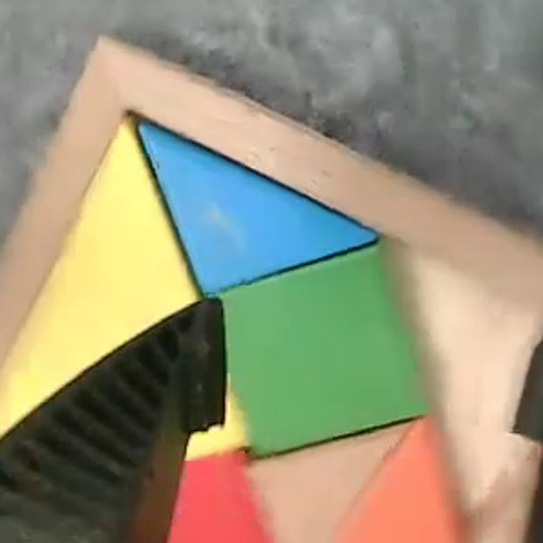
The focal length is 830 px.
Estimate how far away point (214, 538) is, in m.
0.173
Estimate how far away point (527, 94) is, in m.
0.157
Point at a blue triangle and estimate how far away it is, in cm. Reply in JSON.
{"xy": [247, 229], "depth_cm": 15.8}
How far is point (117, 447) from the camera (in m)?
0.094
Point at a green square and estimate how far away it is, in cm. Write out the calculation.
Location: (317, 335)
Opposite edges: (295, 270), (342, 435)
Size in pixels = sqrt((342 - 295)**2 + (435 - 270)**2) = 172 px
True size ~ 3.5 cm
Depth = focal length * true size / size in pixels = 830 * 3.5 / 172 = 16.9 cm
